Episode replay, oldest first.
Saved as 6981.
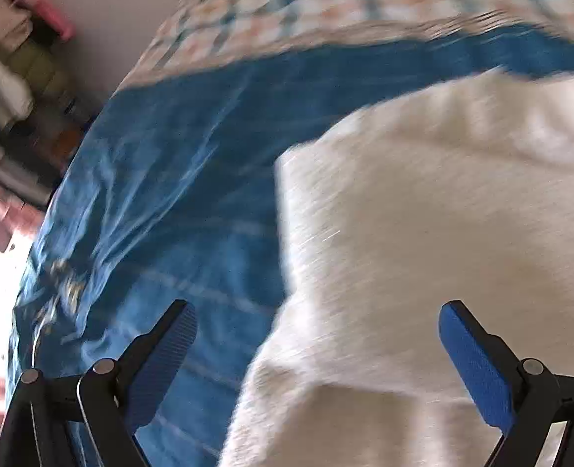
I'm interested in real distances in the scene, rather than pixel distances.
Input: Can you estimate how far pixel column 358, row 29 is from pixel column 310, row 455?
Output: About 43.9 cm.
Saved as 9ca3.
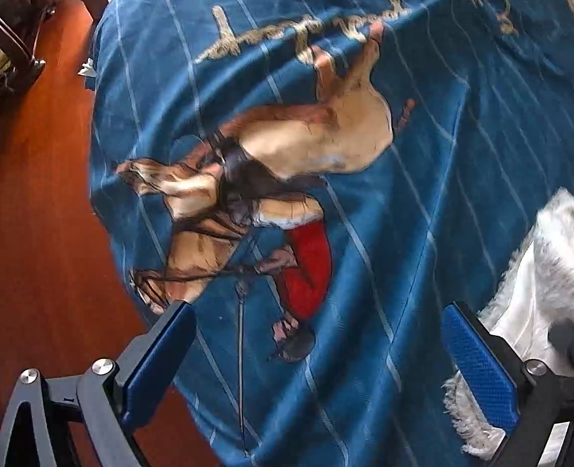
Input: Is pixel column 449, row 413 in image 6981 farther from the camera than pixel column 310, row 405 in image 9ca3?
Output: No.
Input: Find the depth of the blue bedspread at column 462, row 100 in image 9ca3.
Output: About 26.6 cm.
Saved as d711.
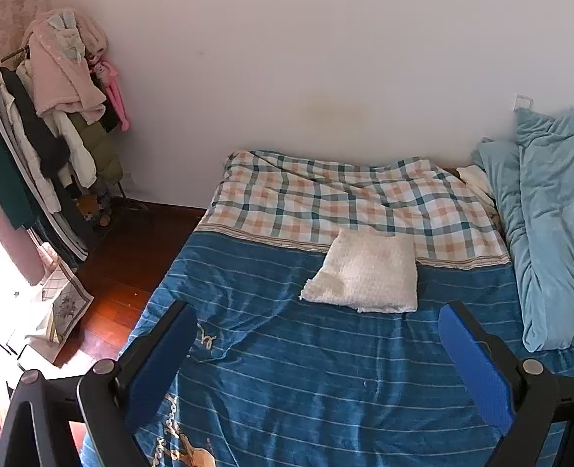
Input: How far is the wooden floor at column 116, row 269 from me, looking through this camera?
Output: About 156.2 cm.
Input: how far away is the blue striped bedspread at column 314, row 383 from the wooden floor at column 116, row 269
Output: About 139.1 cm.
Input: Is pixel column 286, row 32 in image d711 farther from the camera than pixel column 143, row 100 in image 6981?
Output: Yes.
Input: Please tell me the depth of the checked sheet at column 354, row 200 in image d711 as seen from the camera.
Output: About 108.8 cm.
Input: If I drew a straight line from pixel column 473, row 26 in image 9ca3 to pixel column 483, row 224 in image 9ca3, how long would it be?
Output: About 28.9 cm.
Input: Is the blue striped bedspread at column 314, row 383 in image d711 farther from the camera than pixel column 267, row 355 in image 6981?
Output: Yes.
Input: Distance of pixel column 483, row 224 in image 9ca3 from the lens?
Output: About 24.5 cm.
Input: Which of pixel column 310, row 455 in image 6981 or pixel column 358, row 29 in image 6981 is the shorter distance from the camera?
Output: Pixel column 310, row 455 in image 6981.
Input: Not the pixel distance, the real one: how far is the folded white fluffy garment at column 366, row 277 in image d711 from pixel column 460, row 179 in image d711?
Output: About 61.7 cm.
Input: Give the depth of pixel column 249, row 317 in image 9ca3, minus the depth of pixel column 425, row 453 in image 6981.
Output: 9.0 cm.
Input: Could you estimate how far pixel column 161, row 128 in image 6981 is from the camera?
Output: About 38.8 cm.
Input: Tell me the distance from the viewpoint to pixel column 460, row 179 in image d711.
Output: About 103.4 cm.
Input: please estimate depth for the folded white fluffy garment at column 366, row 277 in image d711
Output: About 78.3 cm.
